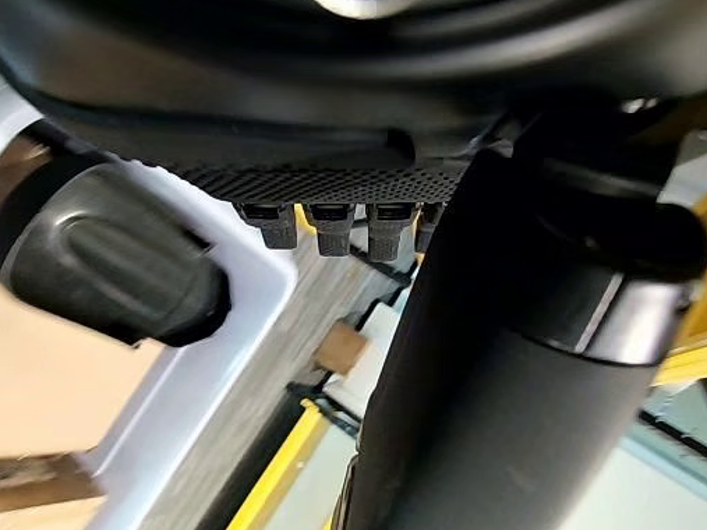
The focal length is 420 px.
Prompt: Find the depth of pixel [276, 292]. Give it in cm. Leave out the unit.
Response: 56.5

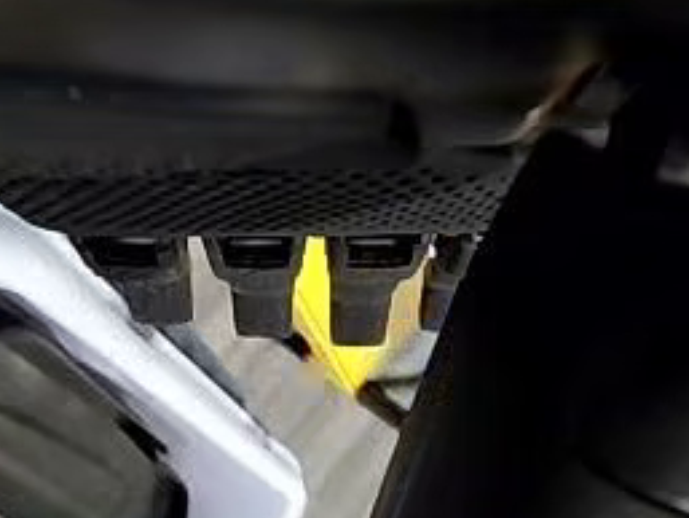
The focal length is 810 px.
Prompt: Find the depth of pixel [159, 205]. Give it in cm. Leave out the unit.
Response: 8.9

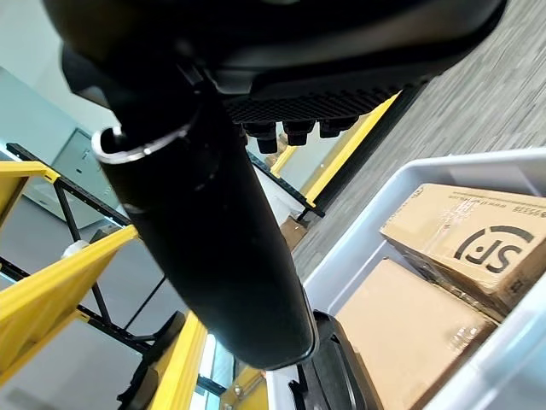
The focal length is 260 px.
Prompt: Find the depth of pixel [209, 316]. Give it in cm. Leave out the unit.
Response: 7.4

